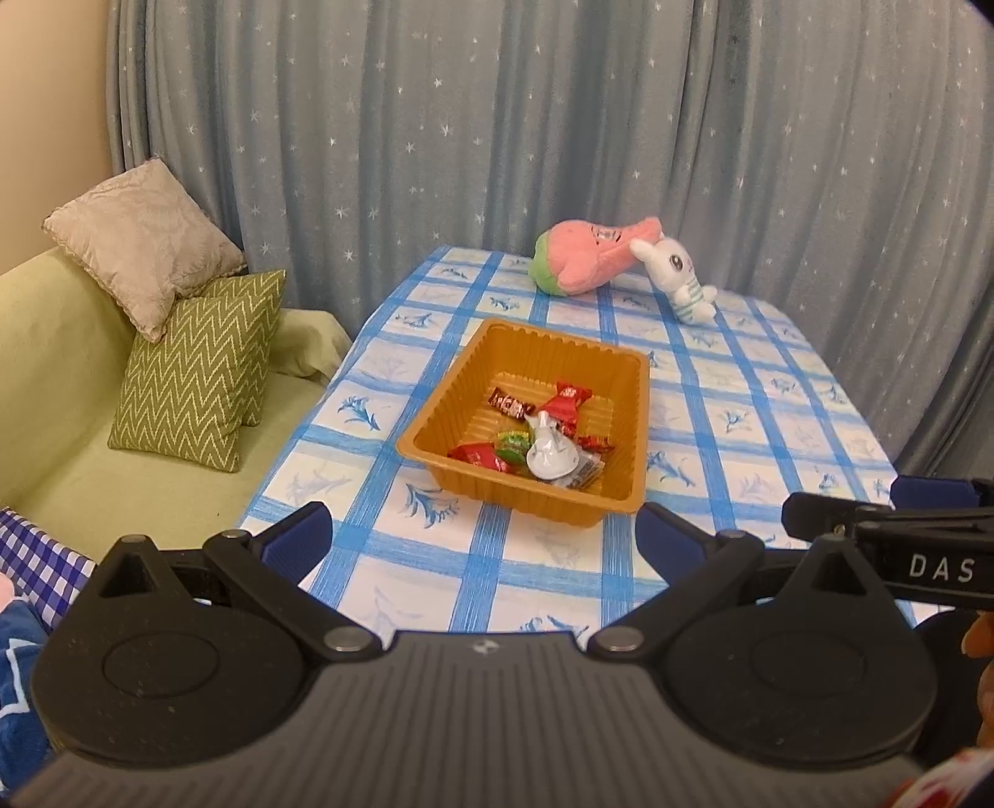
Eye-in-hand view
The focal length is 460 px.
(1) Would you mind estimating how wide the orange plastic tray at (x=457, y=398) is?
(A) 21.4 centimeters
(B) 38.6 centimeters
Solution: (A) 21.4 centimeters
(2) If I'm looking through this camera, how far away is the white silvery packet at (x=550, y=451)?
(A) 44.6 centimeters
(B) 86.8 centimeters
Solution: (A) 44.6 centimeters
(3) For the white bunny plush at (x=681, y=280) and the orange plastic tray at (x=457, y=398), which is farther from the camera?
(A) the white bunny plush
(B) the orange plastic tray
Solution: (A) the white bunny plush
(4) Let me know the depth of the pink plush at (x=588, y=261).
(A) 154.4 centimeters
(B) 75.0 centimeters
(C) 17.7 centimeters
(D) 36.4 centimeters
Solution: (B) 75.0 centimeters
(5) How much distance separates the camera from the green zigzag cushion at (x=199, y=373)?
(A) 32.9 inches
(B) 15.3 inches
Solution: (A) 32.9 inches
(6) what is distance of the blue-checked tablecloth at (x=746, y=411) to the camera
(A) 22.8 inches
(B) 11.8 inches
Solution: (A) 22.8 inches
